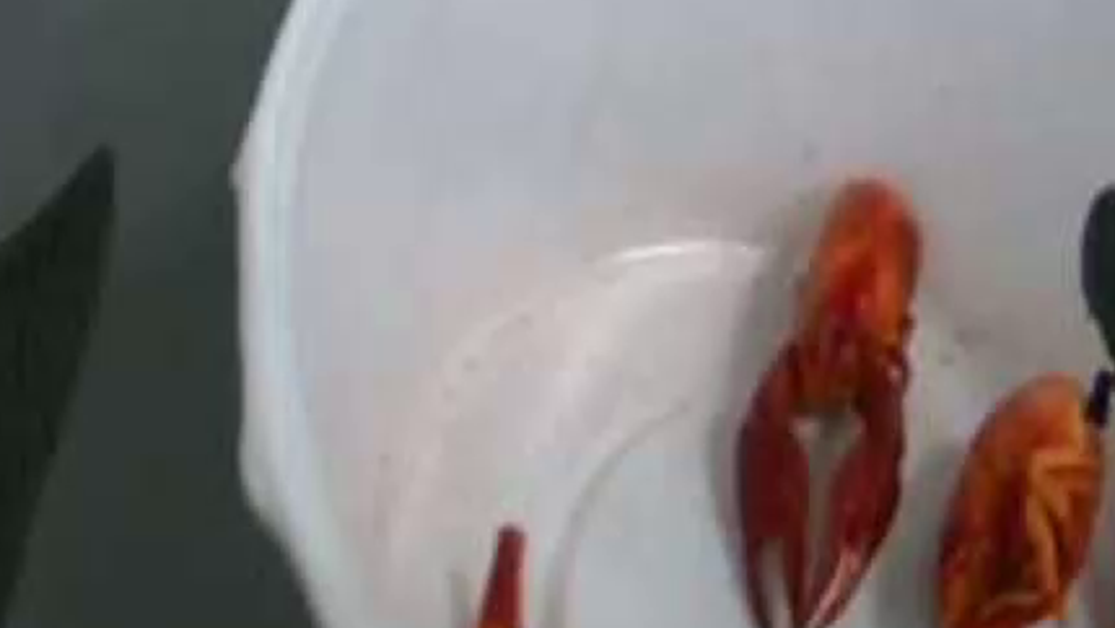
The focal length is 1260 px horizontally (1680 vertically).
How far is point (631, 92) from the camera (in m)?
0.288
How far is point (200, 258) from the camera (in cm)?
30.2
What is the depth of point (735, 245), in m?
0.308
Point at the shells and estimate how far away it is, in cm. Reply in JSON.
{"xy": [836, 408], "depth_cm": 27.8}
